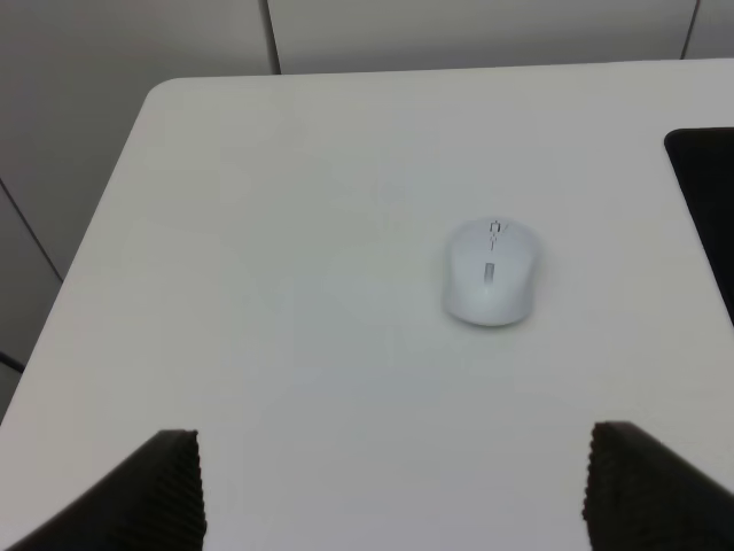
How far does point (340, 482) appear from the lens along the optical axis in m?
0.401

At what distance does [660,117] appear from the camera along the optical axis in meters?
0.607

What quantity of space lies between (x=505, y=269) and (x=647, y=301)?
98mm

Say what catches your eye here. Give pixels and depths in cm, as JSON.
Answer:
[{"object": "mouse", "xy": [491, 271], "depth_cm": 47.6}]

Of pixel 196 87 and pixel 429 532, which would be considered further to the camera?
pixel 196 87

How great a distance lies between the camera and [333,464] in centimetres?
40.9

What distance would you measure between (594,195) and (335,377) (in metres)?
0.255

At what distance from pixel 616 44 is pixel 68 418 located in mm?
610

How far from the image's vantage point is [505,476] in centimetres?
39.8

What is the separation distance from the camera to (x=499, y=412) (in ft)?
1.397

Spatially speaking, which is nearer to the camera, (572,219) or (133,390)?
(133,390)

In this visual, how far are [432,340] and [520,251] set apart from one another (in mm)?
90

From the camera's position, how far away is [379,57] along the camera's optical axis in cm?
72.6

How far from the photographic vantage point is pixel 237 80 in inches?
26.73

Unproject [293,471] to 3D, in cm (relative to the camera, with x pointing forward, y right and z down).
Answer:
(40.7, -4.3, 11.6)

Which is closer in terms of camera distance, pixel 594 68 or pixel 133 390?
pixel 133 390

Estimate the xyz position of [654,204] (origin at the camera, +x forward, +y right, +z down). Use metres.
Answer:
(0.537, 0.220, -0.051)

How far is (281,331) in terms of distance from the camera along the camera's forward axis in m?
0.475
